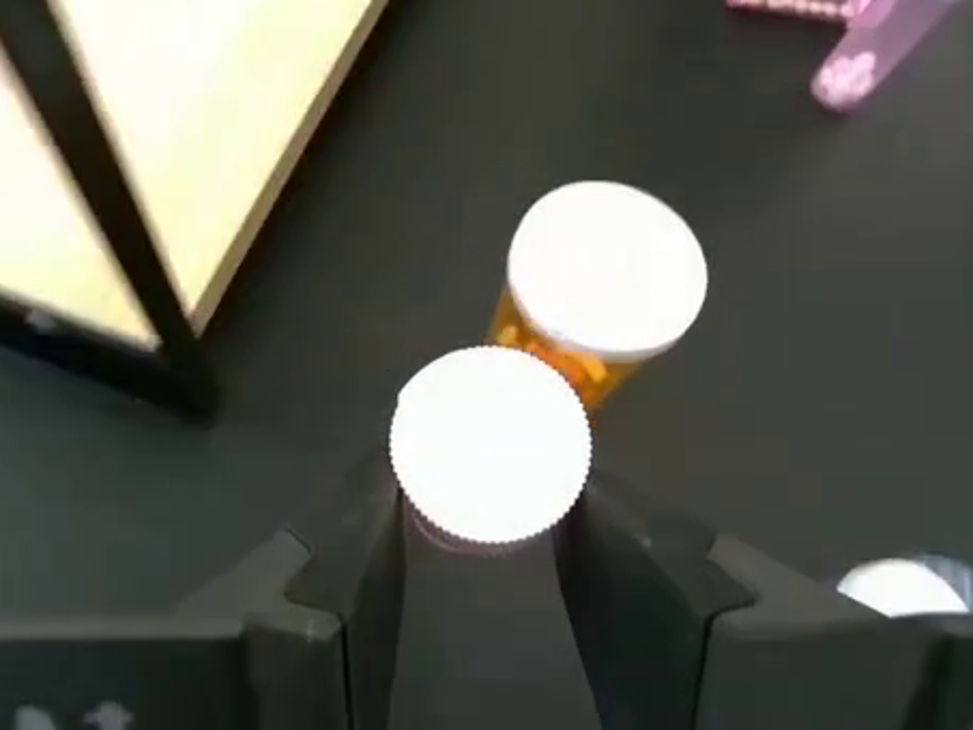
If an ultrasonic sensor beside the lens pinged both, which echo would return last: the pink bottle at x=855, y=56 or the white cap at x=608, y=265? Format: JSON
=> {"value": "the pink bottle"}
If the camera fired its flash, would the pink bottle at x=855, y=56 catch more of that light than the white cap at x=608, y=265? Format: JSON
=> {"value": "no"}
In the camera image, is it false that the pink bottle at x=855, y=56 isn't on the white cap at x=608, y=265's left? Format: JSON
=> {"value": "no"}
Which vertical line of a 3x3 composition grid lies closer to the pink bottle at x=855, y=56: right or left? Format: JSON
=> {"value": "right"}
